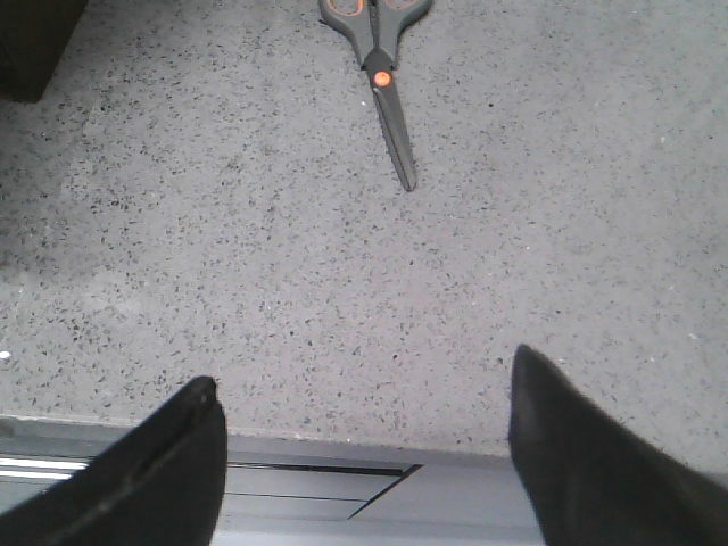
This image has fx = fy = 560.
Fingertips to the scissors, what's the distance?
(A) 2.2 in
(B) 6.9 in
(C) 12.4 in
(D) 3.9 in
(C) 12.4 in
